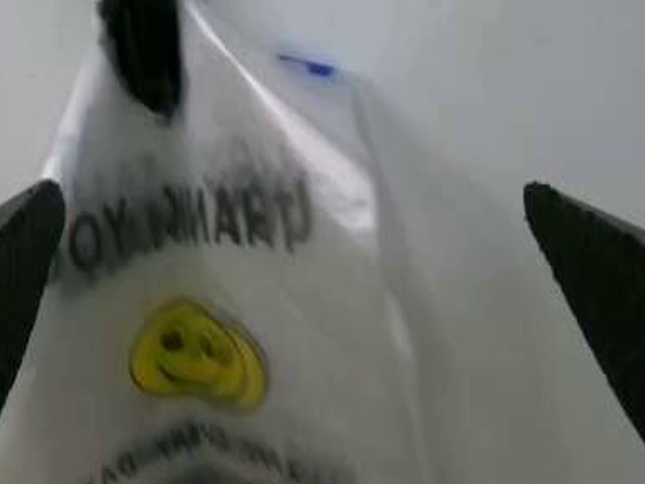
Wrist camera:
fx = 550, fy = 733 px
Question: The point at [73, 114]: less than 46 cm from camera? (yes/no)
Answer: Yes.

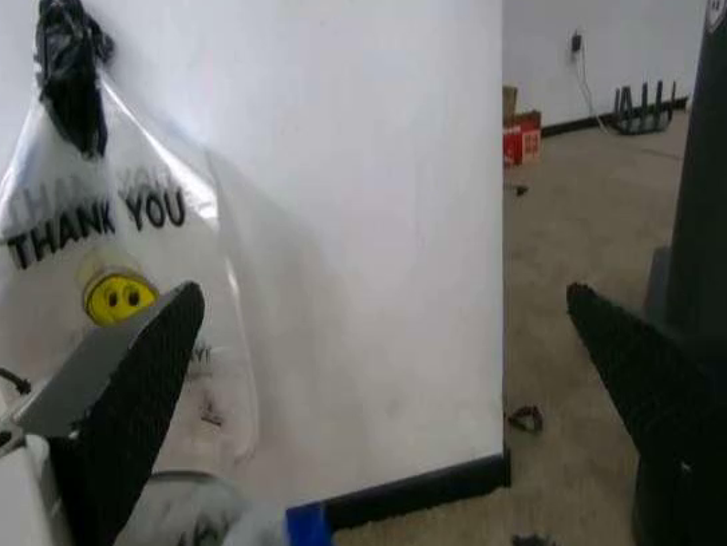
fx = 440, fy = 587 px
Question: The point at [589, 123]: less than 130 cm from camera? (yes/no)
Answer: No.

